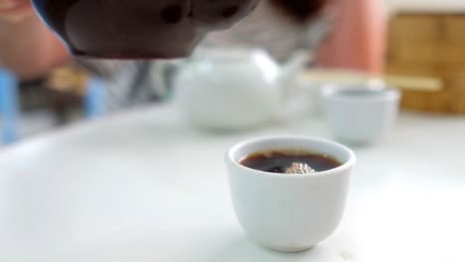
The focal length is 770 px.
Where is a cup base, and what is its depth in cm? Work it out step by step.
Position in the image: (286, 248)
Endpoints: (257, 243), (312, 248)
Size in the image = √((312 − 257)² + (248 − 243)²) = 55 px
Actual size ≈ 3.0 cm
Depth = focal length × actual size ÷ size in the image = 770 × 3.0 ÷ 55 = 42.0 cm
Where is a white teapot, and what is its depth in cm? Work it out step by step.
Position in the image: (233, 87)
Endpoints: (175, 96), (299, 71)
Size in the image = √((299 − 175)² + (96 − 71)²) = 126 px
Actual size ≈ 11.2 cm
Depth = focal length × actual size ÷ size in the image = 770 × 11.2 ÷ 126 = 68.4 cm
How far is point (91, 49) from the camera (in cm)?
42.6
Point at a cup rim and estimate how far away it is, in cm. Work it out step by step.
Position in the image: (284, 175)
Endpoints: (227, 153), (356, 159)
Size in the image = √((356 − 227)² + (159 − 153)²) = 129 px
Actual size ≈ 7.2 cm
Depth = focal length × actual size ÷ size in the image = 770 × 7.2 ÷ 129 = 43.0 cm
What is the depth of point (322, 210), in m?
0.418
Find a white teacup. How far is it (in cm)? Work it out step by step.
Position in the image: (289, 195)
Endpoints: (232, 196), (347, 193)
Size in the image = √((347 − 232)² + (196 − 193)²) = 115 px
Actual size ≈ 6.3 cm
Depth = focal length × actual size ÷ size in the image = 770 × 6.3 ÷ 115 = 42.2 cm
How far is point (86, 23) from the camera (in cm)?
40.9
